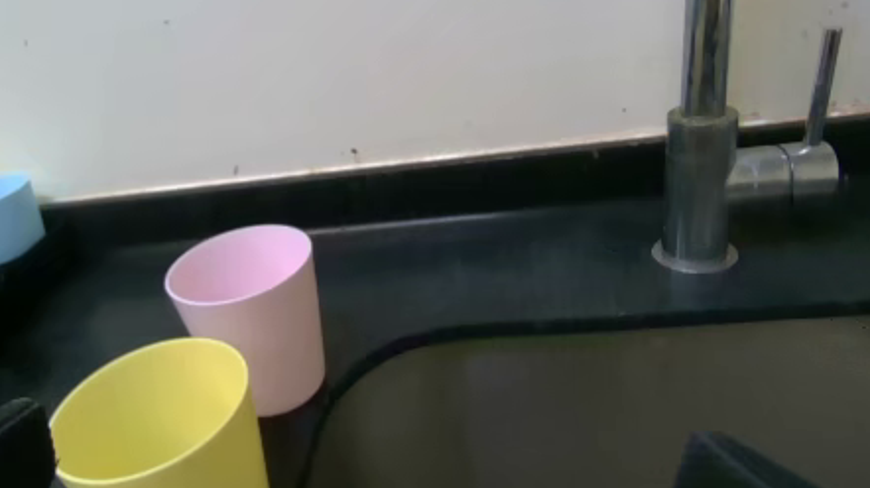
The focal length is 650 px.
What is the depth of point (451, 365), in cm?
38.6
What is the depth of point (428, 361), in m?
0.384
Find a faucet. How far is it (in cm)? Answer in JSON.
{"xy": [717, 176], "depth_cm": 36.7}
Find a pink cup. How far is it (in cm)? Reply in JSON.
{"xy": [219, 276], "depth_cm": 35.4}
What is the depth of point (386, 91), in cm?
48.5
